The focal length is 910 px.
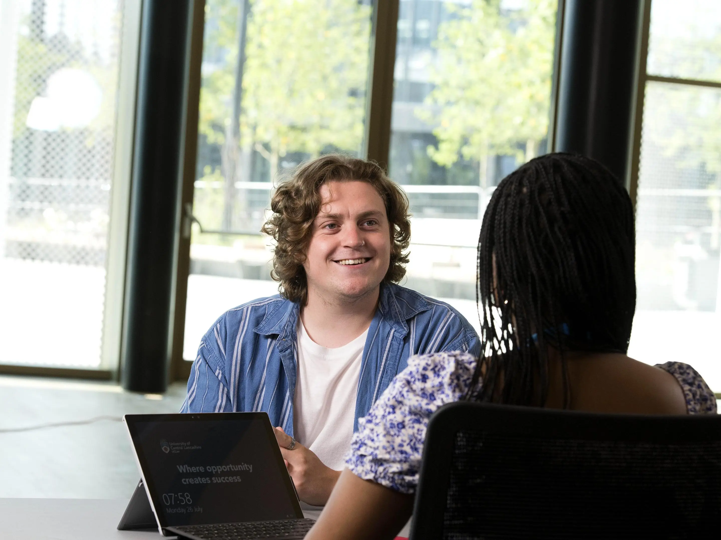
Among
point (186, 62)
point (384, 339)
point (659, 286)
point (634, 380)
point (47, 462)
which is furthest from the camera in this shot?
point (659, 286)

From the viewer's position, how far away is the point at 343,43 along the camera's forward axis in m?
5.89

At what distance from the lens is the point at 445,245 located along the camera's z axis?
242 inches

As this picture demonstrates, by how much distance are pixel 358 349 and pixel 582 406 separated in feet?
3.46

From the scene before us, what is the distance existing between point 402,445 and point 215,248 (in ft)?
16.5

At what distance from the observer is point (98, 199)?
5705 mm

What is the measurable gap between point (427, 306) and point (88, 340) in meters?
4.14

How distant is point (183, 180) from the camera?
18.6 feet

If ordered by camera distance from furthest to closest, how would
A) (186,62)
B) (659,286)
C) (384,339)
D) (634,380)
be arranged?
1. (659,286)
2. (186,62)
3. (384,339)
4. (634,380)

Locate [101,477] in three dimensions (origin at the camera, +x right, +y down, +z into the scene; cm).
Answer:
(-107, 86, 374)

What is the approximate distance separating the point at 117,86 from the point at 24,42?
595 mm

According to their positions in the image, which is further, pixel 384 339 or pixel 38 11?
pixel 38 11

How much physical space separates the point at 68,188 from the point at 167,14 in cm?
126

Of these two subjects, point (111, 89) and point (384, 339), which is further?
point (111, 89)

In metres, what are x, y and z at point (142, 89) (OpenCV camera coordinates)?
(-1.30, -1.08, 5.37)

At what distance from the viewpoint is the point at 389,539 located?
3.26ft

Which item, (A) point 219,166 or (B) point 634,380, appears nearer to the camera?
(B) point 634,380

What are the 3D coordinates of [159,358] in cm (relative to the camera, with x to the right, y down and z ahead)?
(-122, 54, 546)

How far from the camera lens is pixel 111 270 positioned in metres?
5.74

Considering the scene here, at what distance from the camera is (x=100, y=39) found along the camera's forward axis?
5.60 meters

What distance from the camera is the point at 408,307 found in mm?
2052

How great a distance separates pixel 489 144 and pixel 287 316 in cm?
438

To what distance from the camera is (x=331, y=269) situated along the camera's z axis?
2.02 metres
